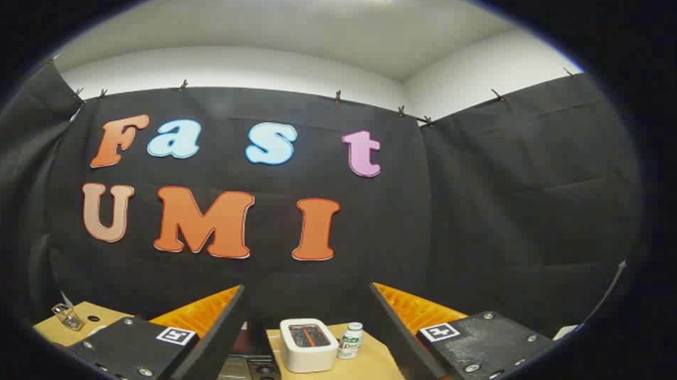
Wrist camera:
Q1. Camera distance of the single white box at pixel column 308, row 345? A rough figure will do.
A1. approx. 47 centimeters

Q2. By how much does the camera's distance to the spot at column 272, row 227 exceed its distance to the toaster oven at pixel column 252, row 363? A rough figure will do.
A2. approx. 53 centimeters

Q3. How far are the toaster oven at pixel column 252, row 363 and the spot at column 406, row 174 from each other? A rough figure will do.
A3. approx. 115 centimeters

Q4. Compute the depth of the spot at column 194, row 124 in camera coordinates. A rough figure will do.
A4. approx. 83 centimeters

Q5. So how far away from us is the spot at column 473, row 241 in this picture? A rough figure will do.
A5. approx. 98 centimeters

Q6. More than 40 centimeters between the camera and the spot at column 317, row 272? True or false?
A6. true

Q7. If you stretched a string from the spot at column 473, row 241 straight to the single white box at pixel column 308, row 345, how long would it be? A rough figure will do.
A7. approx. 92 centimeters

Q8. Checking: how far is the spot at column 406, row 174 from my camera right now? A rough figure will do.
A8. approx. 120 centimeters

